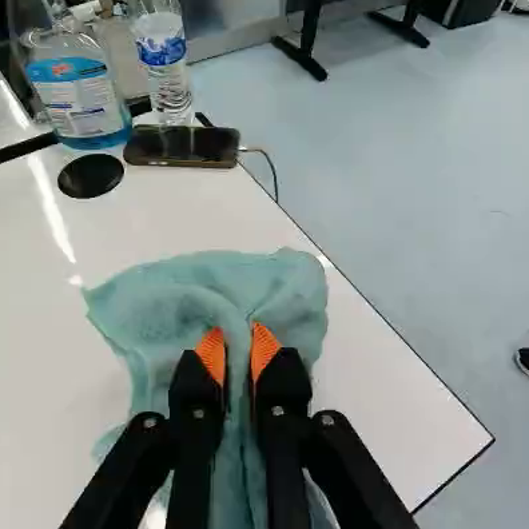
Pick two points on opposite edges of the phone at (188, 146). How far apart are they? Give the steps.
True size ≈ 15.8 cm
Endpoints: (127, 144), (237, 148)
Size in the image = √((237 − 127)² + (148 − 144)²) = 110 px
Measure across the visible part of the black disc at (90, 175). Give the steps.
True size ≈ 8.7 cm
Endpoints: (62, 190), (119, 161)
Size in the image = √((119 − 62)² + (190 − 161)²) = 64 px
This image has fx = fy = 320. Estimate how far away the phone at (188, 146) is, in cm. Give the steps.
Depth = focal length × true size ÷ size in the image = 320 × 15.8 ÷ 110 = 46.0 cm
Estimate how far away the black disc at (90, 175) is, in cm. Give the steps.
Depth = focal length × true size ÷ size in the image = 320 × 8.7 ÷ 64 = 43.5 cm
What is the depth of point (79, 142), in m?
0.46
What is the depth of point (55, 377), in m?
0.30
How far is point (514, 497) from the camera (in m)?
0.89
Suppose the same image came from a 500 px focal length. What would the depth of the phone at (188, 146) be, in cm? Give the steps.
Depth = focal length × true size ÷ size in the image = 500 × 15.8 ÷ 110 = 71.8 cm
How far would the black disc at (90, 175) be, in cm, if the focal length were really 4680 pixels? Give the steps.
Depth = focal length × true size ÷ size in the image = 4680 × 8.7 ÷ 64 = 636.2 cm
